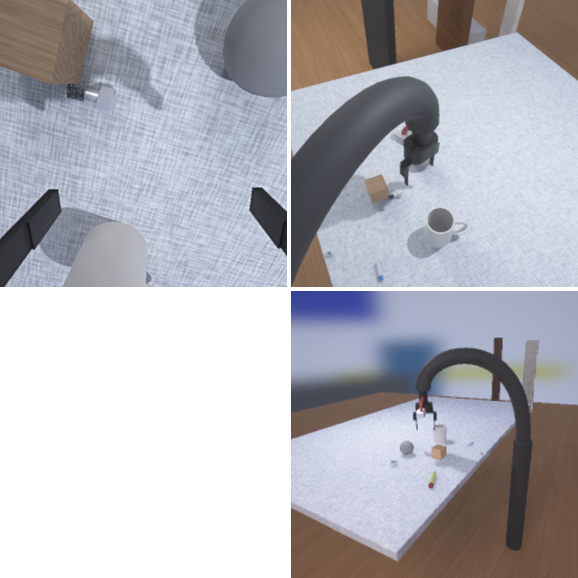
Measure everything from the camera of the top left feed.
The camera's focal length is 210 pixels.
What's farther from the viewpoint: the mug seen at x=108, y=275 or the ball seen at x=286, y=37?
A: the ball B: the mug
B: the mug
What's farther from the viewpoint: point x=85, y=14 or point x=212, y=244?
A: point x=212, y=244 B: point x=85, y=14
A: point x=212, y=244
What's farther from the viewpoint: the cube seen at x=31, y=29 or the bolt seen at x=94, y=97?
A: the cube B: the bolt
B: the bolt
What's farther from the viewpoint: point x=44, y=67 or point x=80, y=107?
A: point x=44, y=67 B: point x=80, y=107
B: point x=80, y=107
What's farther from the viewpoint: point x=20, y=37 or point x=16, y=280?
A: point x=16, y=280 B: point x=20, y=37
A: point x=16, y=280
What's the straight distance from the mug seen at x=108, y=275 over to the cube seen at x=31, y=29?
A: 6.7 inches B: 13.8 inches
A: 6.7 inches
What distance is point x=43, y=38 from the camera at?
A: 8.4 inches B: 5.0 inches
B: 5.0 inches
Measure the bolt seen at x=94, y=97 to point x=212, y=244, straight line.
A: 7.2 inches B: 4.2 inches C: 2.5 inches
A: 7.2 inches
